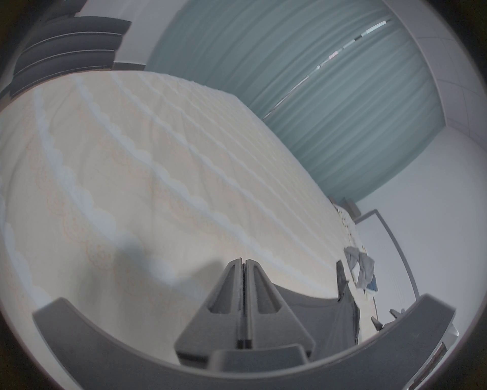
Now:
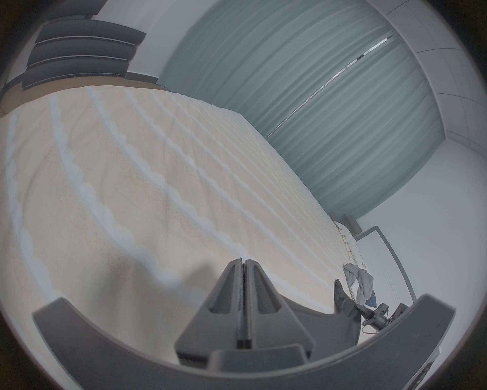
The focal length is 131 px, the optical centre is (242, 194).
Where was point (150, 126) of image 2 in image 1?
[137, 104]
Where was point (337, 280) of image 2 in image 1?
[339, 261]
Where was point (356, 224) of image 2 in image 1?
[355, 207]
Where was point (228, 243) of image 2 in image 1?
[226, 224]
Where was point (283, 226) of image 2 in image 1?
[285, 207]
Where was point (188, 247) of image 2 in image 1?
[178, 229]
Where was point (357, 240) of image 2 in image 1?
[356, 223]
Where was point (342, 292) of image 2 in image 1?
[344, 274]
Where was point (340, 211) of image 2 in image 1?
[340, 194]
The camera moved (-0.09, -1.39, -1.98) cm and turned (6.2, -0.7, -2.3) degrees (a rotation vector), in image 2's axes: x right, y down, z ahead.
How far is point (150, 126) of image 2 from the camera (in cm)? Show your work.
Match in image 1: (137, 104)
Lens distortion: too large to triangulate
Depth by eye ~ 18.8 cm
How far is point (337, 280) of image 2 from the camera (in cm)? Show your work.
Match in image 1: (339, 261)
Lens distortion: too large to triangulate
Depth by eye ~ 36.1 cm
